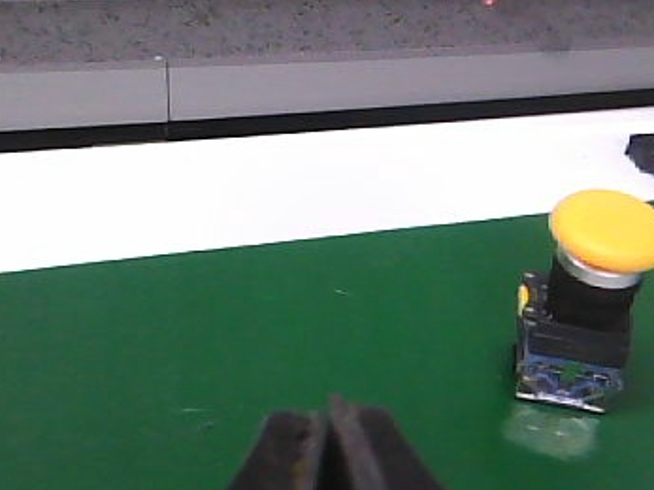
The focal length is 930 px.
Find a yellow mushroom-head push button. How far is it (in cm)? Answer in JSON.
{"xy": [575, 317], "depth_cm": 32.6}
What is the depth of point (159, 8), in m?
0.502
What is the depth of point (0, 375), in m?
0.330
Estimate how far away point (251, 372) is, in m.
0.340
